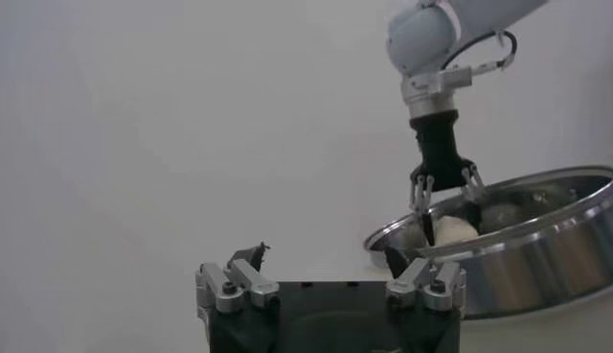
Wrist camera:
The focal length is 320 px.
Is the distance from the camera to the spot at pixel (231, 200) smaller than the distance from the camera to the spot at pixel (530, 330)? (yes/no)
No.
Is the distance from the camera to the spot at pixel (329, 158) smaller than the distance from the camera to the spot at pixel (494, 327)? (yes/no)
No.
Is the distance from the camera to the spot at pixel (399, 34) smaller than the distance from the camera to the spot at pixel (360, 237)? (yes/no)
Yes.
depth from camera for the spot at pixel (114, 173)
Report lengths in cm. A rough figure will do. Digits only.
62
